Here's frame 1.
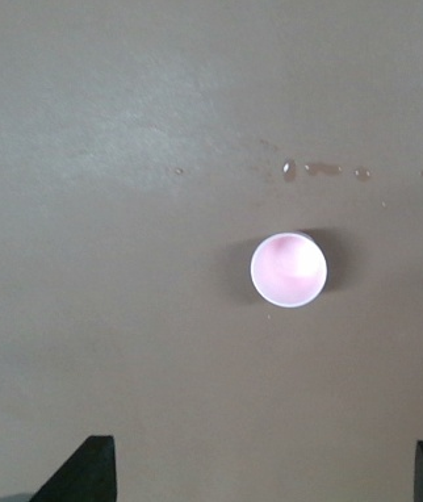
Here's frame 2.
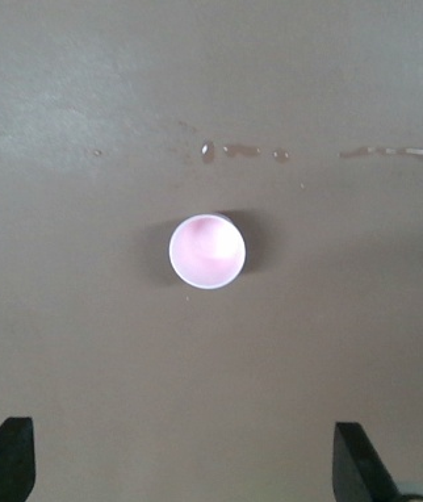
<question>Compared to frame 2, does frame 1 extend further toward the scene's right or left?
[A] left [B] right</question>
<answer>A</answer>
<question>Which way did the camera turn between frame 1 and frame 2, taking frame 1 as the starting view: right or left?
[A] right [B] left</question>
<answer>A</answer>
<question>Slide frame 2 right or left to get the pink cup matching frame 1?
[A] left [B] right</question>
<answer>B</answer>
